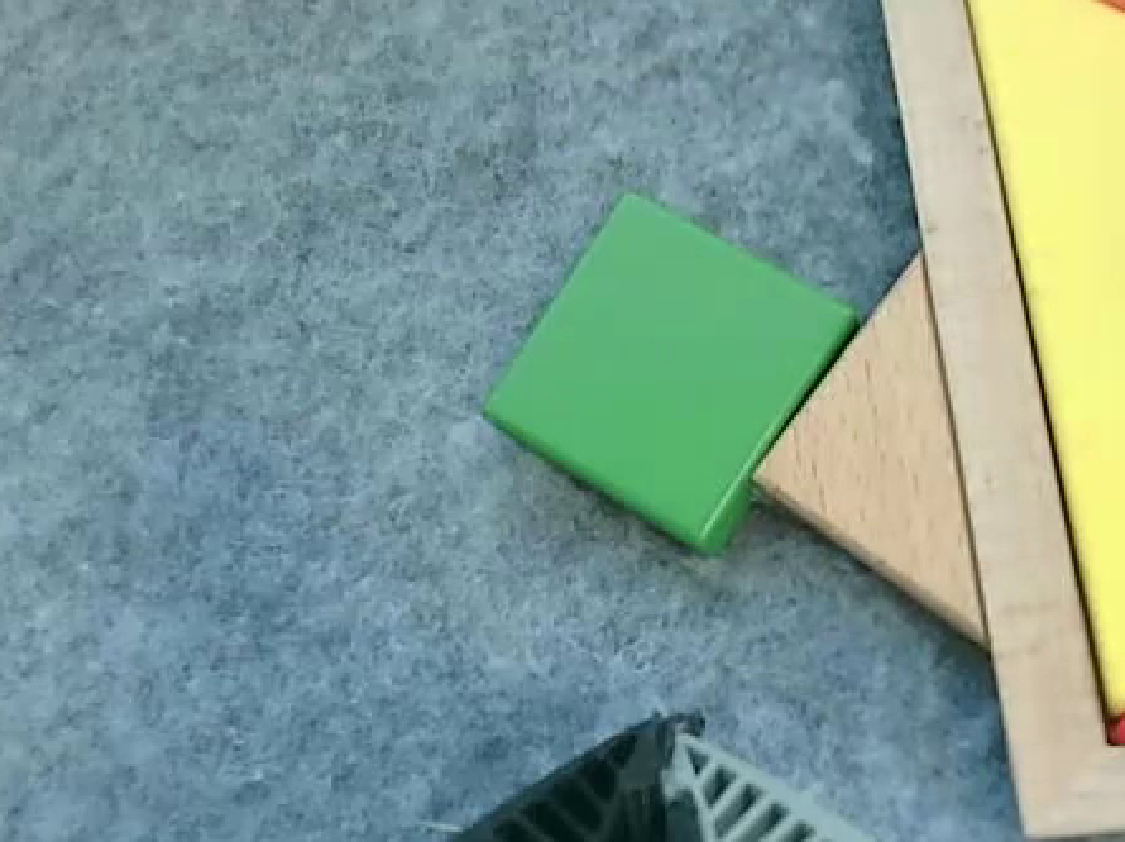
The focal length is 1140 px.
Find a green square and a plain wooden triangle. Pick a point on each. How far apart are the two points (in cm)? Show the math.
Green square: pixel (676, 352), depth: about 14.1 cm
Plain wooden triangle: pixel (860, 466), depth: about 13.4 cm
Gap across the image: about 2.6 cm
Depth gap = 14.1 - 13.4 = 0.7 cm
Distance = sqrt(gap across the image^2 + depth gap^2) = sqrt(2.6^2 + 0.7^2) = 2.7 cm
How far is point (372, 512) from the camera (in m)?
0.160
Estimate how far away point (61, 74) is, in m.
0.193
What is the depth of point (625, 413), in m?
0.141
